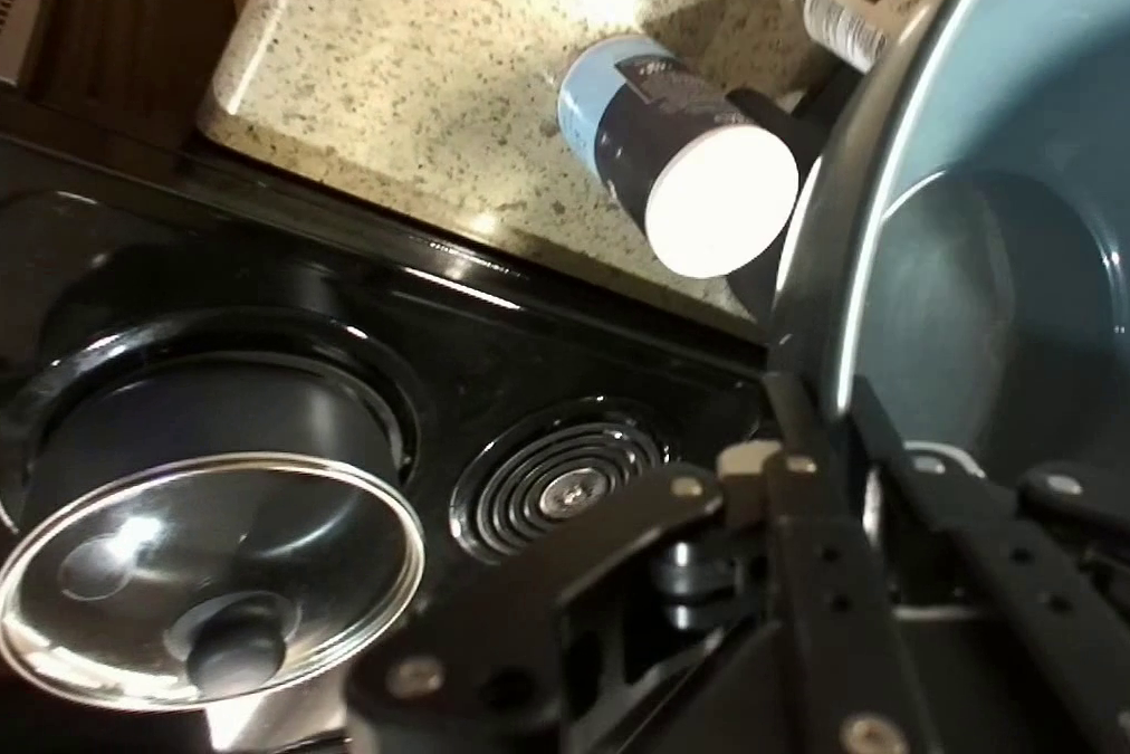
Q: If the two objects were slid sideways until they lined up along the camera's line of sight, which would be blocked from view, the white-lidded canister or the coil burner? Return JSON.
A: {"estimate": "the coil burner"}
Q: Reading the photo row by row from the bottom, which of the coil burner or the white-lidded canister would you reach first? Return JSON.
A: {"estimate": "the coil burner"}
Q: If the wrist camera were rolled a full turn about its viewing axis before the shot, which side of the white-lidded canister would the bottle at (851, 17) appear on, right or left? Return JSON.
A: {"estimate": "right"}
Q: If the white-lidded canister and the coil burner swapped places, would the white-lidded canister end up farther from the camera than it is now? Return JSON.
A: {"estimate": "yes"}
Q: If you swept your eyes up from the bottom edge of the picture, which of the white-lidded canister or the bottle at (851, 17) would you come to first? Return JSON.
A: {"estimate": "the white-lidded canister"}
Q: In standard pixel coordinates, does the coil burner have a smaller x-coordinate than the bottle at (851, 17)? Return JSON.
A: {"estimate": "yes"}
